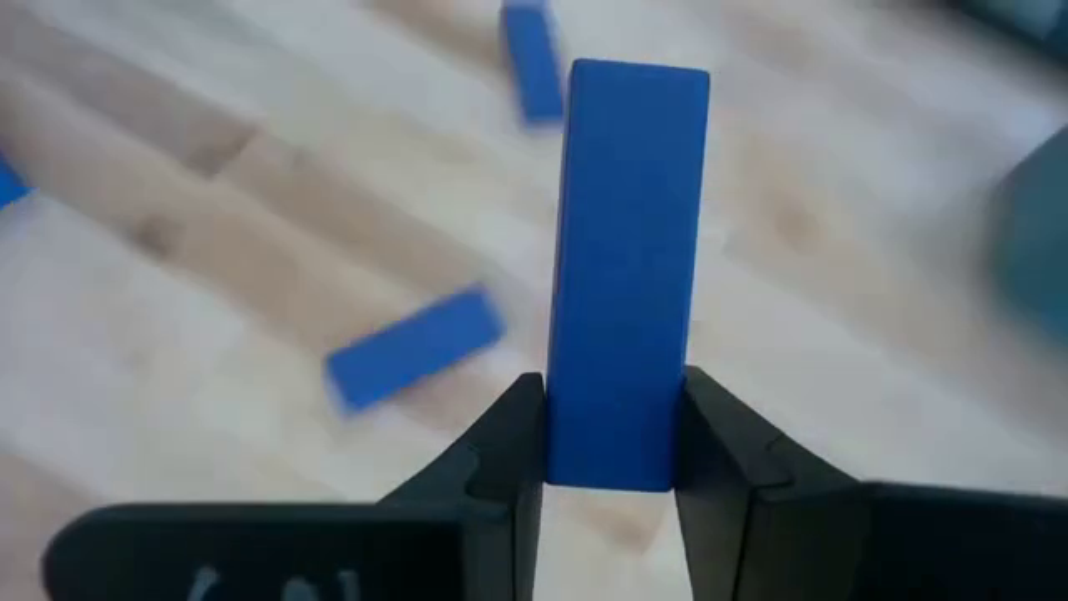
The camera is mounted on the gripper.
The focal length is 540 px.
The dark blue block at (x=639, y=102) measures 0.9 in across.
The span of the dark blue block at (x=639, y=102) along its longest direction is 2.7 in.
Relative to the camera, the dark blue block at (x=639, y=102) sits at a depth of 3.4 in.
